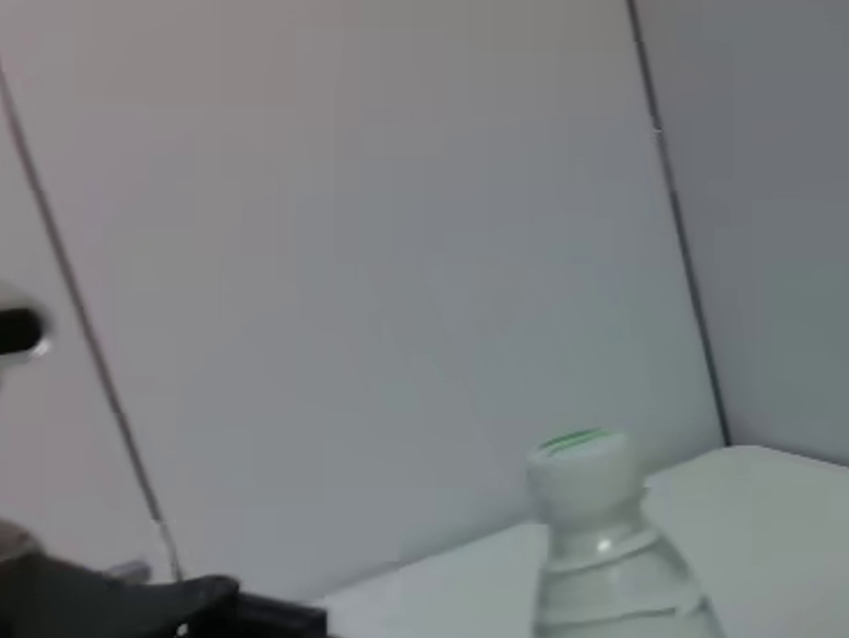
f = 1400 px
Input: Can you tell me if the white cap seen at (583, 472) is narrow enough for a gripper that opens to 13mm? Format: JSON
Output: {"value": false}
Input: left or right: which way should the white cap seen at (583, 472) move to be centred horizontally in the shot? Format: JSON
Output: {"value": "left"}
